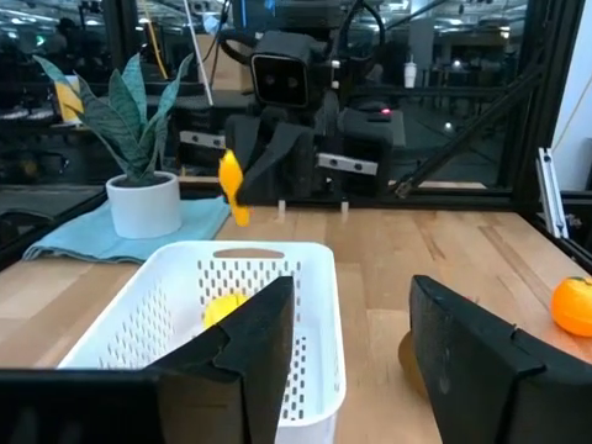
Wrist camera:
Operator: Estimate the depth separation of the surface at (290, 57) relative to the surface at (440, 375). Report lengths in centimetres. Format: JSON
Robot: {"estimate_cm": 21.4}
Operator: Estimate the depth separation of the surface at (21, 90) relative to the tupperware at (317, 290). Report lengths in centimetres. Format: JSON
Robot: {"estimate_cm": 271.4}
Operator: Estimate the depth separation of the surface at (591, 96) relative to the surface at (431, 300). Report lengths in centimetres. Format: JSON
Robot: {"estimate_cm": 274.6}
